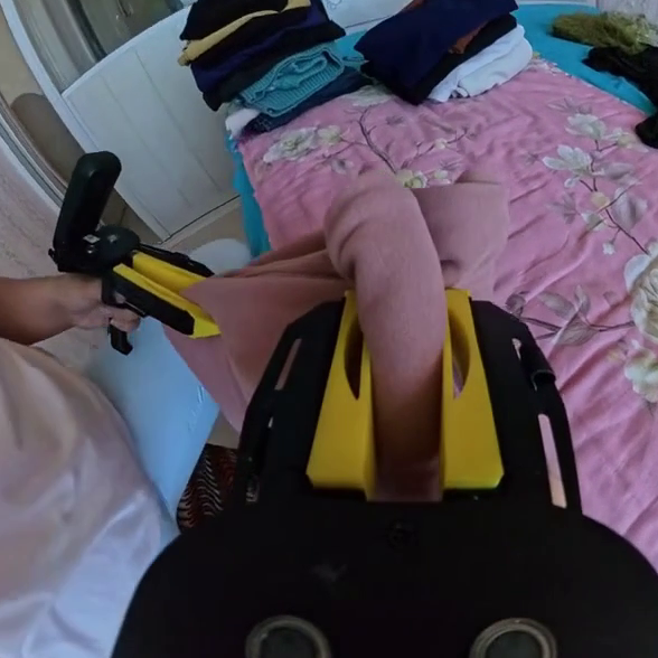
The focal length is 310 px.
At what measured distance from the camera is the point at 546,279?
0.268m

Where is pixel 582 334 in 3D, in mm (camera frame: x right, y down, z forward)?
(236, 12, 233)

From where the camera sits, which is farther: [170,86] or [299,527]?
[170,86]

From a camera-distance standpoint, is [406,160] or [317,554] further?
[406,160]

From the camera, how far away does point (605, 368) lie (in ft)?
0.689

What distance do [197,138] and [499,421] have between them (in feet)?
4.411

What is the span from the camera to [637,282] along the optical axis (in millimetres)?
227

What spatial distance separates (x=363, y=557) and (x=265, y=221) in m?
0.463

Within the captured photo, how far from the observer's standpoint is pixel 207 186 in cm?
124.4

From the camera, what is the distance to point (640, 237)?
0.786 ft

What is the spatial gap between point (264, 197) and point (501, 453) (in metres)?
0.500

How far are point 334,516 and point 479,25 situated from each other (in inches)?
25.55

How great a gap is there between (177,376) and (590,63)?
3.455ft

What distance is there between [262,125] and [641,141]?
0.710 metres

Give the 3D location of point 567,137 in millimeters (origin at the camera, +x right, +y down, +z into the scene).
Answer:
(357, -295, 327)

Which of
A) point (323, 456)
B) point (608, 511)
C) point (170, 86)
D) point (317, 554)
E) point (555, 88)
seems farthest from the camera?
point (170, 86)

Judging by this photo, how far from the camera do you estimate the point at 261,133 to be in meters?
0.568

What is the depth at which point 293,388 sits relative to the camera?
0.084 m

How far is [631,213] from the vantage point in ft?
0.829

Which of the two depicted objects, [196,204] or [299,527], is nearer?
[299,527]

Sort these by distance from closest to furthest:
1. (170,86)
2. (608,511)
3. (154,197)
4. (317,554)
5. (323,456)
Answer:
(317,554) < (323,456) < (608,511) < (170,86) < (154,197)

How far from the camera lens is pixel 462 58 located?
378 mm

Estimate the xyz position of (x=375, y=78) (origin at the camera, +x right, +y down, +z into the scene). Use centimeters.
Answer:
(6.7, -49.2, 49.6)
